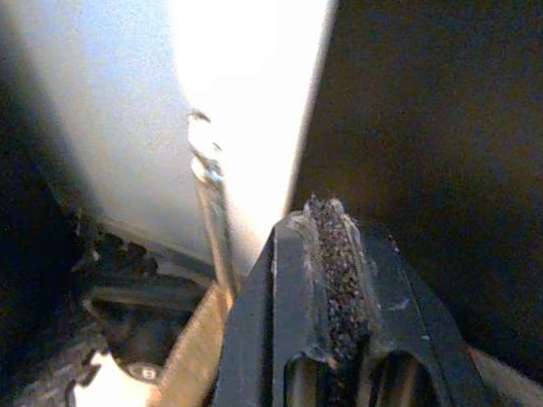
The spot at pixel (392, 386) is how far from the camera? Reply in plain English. The spot at pixel (392, 386) has a depth from the camera of 0.066 m.
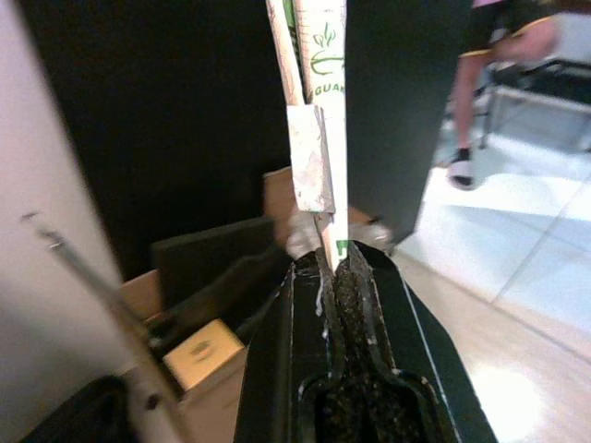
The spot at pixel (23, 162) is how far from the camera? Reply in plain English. The spot at pixel (23, 162) has a depth from the camera of 0.488 m.
